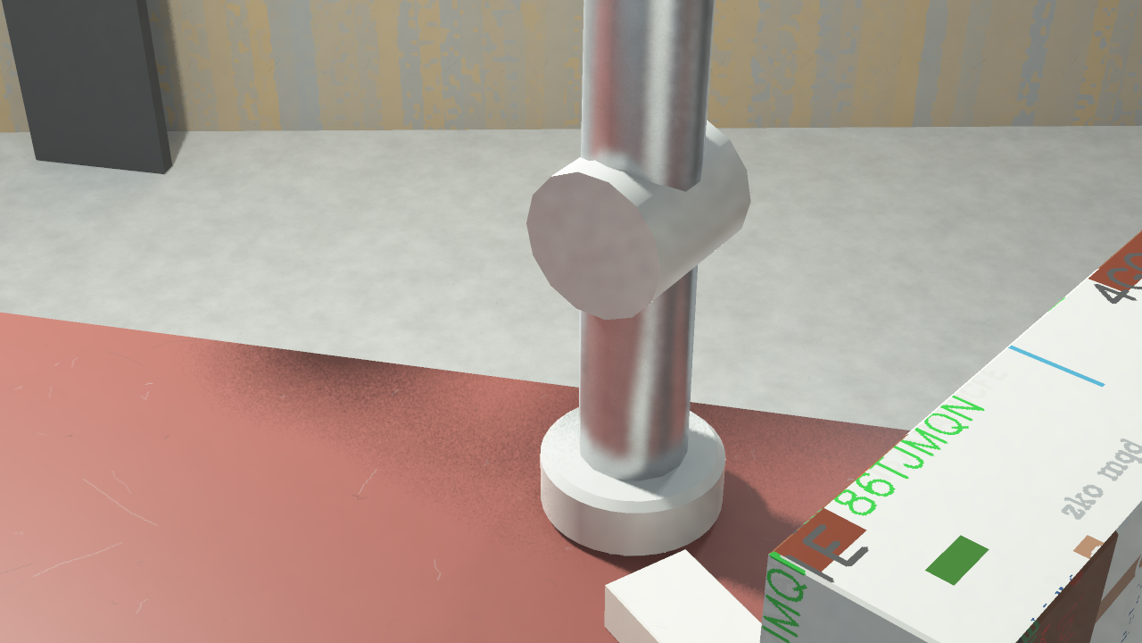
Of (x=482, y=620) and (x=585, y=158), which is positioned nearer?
(x=585, y=158)

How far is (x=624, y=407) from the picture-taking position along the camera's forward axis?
71.5cm

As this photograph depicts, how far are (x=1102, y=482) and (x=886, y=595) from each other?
2.46 inches

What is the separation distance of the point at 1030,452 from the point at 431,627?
16.60 inches

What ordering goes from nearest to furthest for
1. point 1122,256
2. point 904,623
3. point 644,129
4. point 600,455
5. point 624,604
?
1. point 904,623
2. point 1122,256
3. point 644,129
4. point 624,604
5. point 600,455

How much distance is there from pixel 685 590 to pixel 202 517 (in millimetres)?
253

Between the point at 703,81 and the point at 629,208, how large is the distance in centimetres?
6.2

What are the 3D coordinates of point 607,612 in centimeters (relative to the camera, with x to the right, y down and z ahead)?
(1.7, 13.3, 69.6)

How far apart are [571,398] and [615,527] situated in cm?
13.6

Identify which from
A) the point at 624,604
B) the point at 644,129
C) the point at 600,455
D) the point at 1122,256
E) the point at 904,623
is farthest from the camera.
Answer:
the point at 600,455

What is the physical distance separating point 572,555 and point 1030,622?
467mm

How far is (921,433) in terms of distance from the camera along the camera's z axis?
0.339m

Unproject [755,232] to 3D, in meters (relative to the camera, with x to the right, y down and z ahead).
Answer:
(0.351, -0.169, 2.890)

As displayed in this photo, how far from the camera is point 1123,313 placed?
0.380 m

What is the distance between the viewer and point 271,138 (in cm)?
321.7

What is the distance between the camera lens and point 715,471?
29.39 inches

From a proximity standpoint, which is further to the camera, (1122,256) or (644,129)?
(644,129)

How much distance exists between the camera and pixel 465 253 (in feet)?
9.267

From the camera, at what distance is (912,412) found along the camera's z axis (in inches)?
95.10

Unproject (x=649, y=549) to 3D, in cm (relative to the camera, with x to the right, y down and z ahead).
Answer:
(3.8, 11.1, 73.8)

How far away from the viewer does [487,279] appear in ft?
9.017

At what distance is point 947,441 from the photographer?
33.6 cm

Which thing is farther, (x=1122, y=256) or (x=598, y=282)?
(x=598, y=282)
